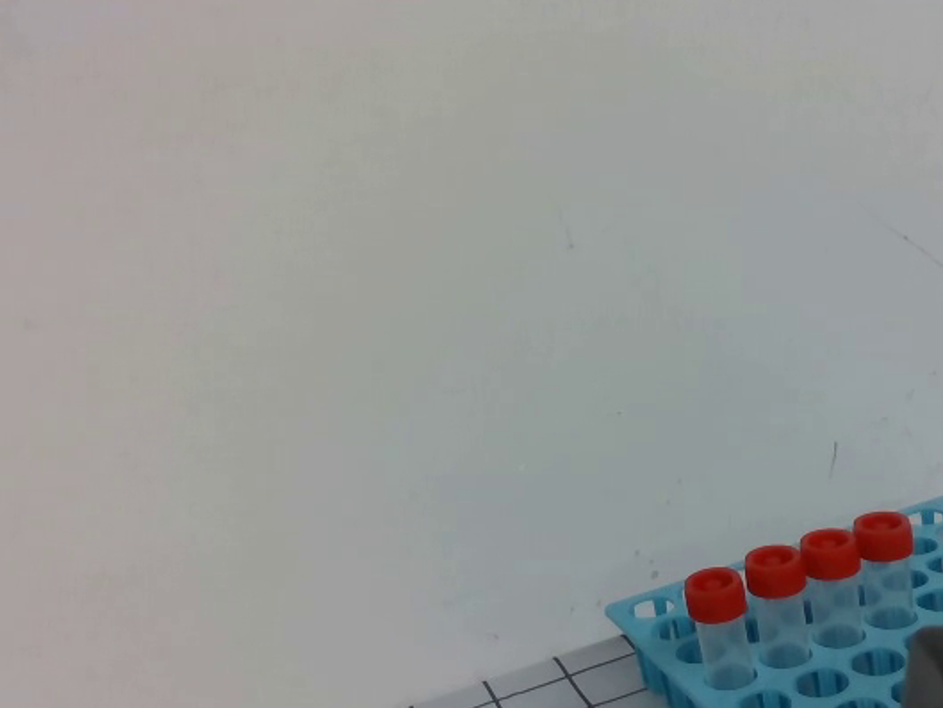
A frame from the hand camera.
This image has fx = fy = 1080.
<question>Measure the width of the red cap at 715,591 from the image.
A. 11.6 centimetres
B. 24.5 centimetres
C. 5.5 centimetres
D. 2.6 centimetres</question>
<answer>D</answer>
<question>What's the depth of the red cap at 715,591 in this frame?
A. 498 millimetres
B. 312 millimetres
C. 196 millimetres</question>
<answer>A</answer>
